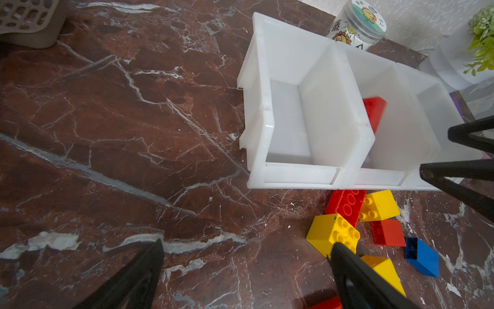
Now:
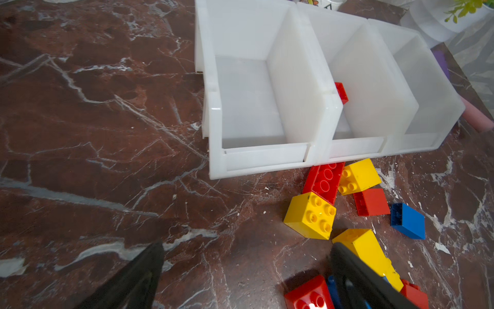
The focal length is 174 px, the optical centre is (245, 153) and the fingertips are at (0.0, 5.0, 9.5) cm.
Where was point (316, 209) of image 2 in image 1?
[342, 230]
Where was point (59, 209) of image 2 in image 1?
[111, 195]
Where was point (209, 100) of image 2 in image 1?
[264, 117]
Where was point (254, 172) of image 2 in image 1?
[283, 187]
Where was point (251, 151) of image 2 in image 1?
[287, 167]
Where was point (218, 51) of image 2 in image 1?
[269, 75]
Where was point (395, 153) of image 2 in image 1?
[412, 188]
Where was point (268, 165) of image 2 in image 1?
[299, 182]
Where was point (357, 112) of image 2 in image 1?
[380, 145]
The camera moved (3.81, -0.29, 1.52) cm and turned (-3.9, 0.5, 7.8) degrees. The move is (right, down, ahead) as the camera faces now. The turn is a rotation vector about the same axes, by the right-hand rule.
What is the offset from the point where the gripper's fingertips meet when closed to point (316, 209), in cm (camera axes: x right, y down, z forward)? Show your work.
Match in image 1: (342, 230)
Lens distortion: small
Without the rotation = (342, 230) rotated by (3.9, -0.5, -7.8) degrees = (346, 203)
Shift in x = 346 - 316 = 30 px
Pixels from centre = 346 - 245 = 101 px
Depth = (focal length · move right - pixels from centre · move ahead) / shift = (174 · 3.81 - 101 · 1.52) / 30 = (662.94 - 153.52) / 30 = 509.42 / 30 = 17.0 cm
Right of the camera ≈ 6.9 cm
Down from the camera ≈ 5.1 cm
From the fingertips = (right, down, depth) - fingertips = (6.9, 5.1, 17.0) - (0.0, 5.0, 9.5) = (6.9, 0.1, 7.5) cm
Between the fingers? no
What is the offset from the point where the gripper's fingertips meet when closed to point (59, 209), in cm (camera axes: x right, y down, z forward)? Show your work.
Match in image 1: (111, 195)
Lens distortion: small
Without the rotation = (111, 195) rotated by (3.9, -0.5, -7.8) degrees = (117, 201)
Shift in x = 117 - 59 = 58 px
Pixels from centre = 117 - 245 = -128 px
Depth = (focal length · move right - pixels from centre · move ahead) / shift = (174 · 3.81 - (-128) · 1.52) / 58 = (662.94 - (-194.56)) / 58 = 857.5 / 58 = 14.8 cm
Right of the camera ≈ -15.9 cm
Down from the camera ≈ 4.5 cm
From the fingertips = (right, down, depth) - fingertips = (-15.9, 4.5, 14.8) - (0.0, 5.0, 9.5) = (-15.9, -0.5, 5.3) cm
Between the fingers? no
